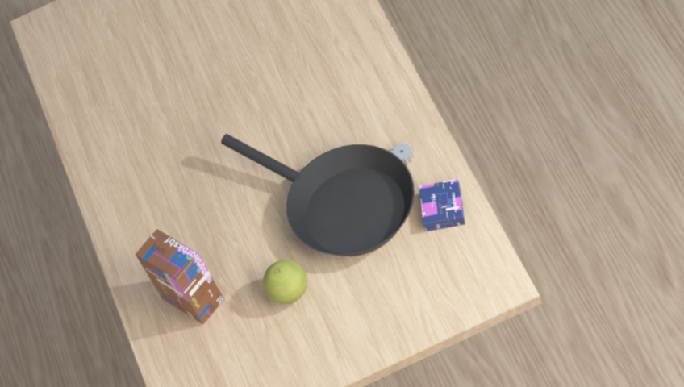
Less than 100 centimetres from the camera: is that where the box at <441, 205> is?
Options: No | Yes
=> No
I'd like to know which is nearer the camera: the point at <24, 383> or the pan at <343, 197>.
Options: the pan at <343, 197> | the point at <24, 383>
=> the pan at <343, 197>
How far off is the gear at <403, 152> from whoever took this picture?
Options: 347 centimetres | 194 centimetres
=> 347 centimetres
Please report the distance between the lens and the point at <622, 330>.
Options: 415 centimetres | 651 centimetres
=> 415 centimetres
